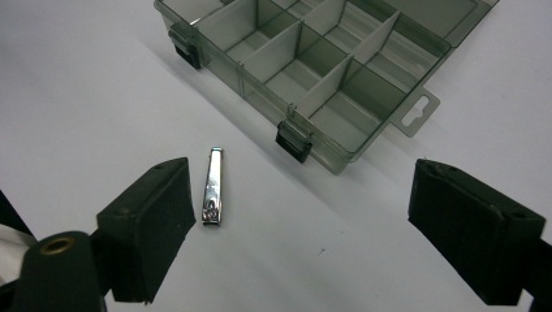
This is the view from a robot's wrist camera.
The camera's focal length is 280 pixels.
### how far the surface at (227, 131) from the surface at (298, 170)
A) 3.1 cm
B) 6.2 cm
B

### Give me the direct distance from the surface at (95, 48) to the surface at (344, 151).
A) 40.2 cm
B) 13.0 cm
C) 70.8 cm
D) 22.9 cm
D

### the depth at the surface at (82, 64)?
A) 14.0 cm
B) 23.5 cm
B

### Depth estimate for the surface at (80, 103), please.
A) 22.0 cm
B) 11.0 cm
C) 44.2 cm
A

